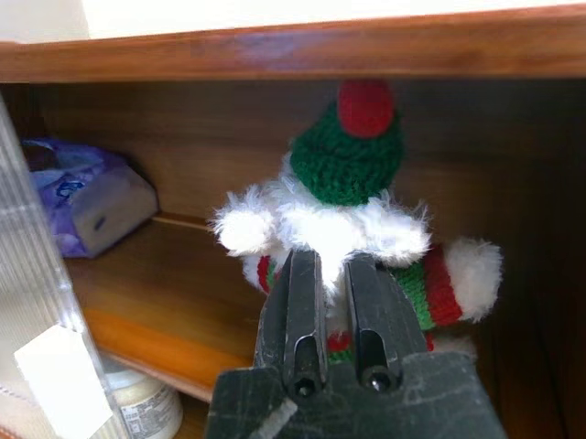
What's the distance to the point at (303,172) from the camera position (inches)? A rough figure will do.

5

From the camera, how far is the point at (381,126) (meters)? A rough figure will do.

0.11

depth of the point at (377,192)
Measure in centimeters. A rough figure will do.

12

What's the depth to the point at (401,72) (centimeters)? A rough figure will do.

9

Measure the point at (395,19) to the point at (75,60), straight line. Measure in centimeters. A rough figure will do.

12

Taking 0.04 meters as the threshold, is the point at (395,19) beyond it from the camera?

yes

